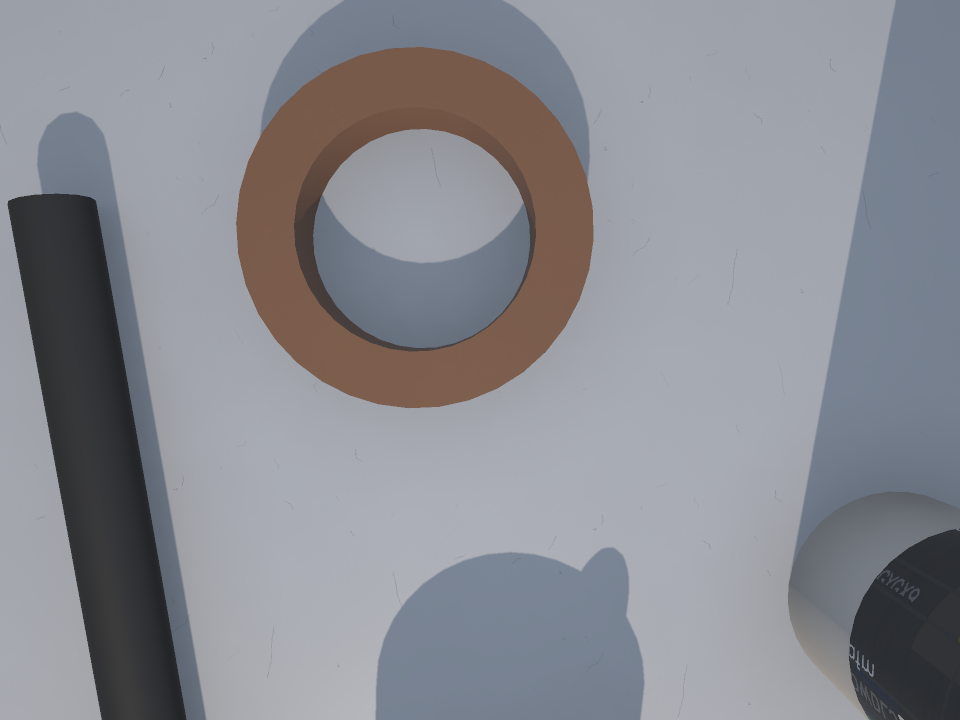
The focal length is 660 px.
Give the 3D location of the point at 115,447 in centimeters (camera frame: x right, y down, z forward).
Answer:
(-11.9, 2.9, 21.6)

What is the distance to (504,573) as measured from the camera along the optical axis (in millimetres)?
240

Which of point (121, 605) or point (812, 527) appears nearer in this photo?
point (121, 605)

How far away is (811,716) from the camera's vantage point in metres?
0.243

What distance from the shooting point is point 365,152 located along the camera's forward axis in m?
0.230

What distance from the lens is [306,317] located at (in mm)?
210

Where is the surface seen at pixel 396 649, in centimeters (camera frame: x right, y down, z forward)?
(-3.0, 10.5, 24.1)

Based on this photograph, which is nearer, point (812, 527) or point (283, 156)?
point (283, 156)

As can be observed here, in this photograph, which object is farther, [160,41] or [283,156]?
[160,41]

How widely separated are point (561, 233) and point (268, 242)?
92 millimetres

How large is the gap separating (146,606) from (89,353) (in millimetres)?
86

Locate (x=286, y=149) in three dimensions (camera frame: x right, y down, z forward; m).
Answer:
(-0.060, -0.066, 0.206)

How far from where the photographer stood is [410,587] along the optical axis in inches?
9.44

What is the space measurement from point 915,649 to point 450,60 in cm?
21.1

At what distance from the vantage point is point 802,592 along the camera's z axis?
0.755 ft

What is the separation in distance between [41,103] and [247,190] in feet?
0.292

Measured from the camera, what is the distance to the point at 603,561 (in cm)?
23.9

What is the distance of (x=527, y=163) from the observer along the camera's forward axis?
0.207m

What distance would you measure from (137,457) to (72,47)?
0.142 metres

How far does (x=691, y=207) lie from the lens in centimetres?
23.1

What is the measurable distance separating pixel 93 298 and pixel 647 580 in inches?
8.35
